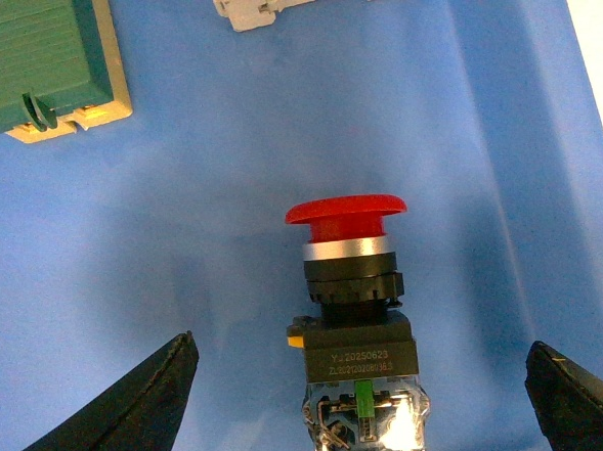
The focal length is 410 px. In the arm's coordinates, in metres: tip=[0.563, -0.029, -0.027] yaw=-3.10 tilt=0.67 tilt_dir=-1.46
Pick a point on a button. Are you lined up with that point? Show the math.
Button: at (354, 339)
Going straight down, the gripper lands at: (351, 334)
Gap right in the picture ≈ 0.001 m
Gap up in the picture ≈ -0.002 m
Picture right, in the arm's axes = (cos(yaw), sin(yaw)) = (cos(-3.10), sin(-3.10)) = (-0.999, -0.042)
Picture up, in the arm's axes = (-sin(yaw), cos(yaw)) = (0.042, -0.999)
Move = gap right * picture right + gap up * picture up = 0.001 * (-0.999, -0.042) + (-0.002) * (0.042, -0.999) = (-0.001, 0.002) m
Target = tip + move = (0.563, -0.029) + (-0.001, 0.002) = (0.562, -0.027) m
Length of the move = sqrt((-0.001)^2 + 0.002^2) = 0.002 m
Lined up (within 0.02 m)? 0.002 < 0.02, so yes
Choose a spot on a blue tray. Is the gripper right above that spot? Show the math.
Blue tray: at (503, 153)
Going straight down, the gripper lands at: (351, 334)
Gap right in the picture ≈ 0.052 m
Gap up in the picture ≈ 0.059 m
Picture right, in the arm's axes = (cos(yaw), sin(yaw)) = (cos(-3.10), sin(-3.10)) = (-0.999, -0.042)
Picture up, in the arm's axes = (-sin(yaw), cos(yaw)) = (0.042, -0.999)
Move = gap right * picture right + gap up * picture up = 0.052 * (-0.999, -0.042) + 0.059 * (0.042, -0.999) = (-0.049, -0.061) m
Target = tip + move = (0.563, -0.029) + (-0.049, -0.061) = (0.514, -0.090) m
Length of the move = sqrt((-0.049)^2 + (-0.061)^2) = 0.078 m
Lined up (within 0.02 m)? 0.078 >= 0.02, so no
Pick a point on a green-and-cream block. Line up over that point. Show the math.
Green-and-cream block: at (52, 61)
Going straight down, the gripper lands at: (351, 334)
Gap right in the picture ≈ -0.092 m
Gap up in the picture ≈ 0.081 m
Picture right, in the arm's axes = (cos(yaw), sin(yaw)) = (cos(-3.10), sin(-3.10)) = (-0.999, -0.042)
Picture up, in the arm's axes = (-sin(yaw), cos(yaw)) = (0.042, -0.999)
Move = gap right * picture right + gap up * picture up = -0.092 * (-0.999, -0.042) + 0.081 * (0.042, -0.999) = (0.095, -0.077) m
Target = tip + move = (0.563, -0.029) + (0.095, -0.077) = (0.658, -0.106) m
Length of the move = sqrt(0.095^2 + (-0.077)^2) = 0.122 m
Already lined up (within 0.02 m)? 0.122 >= 0.02, so no
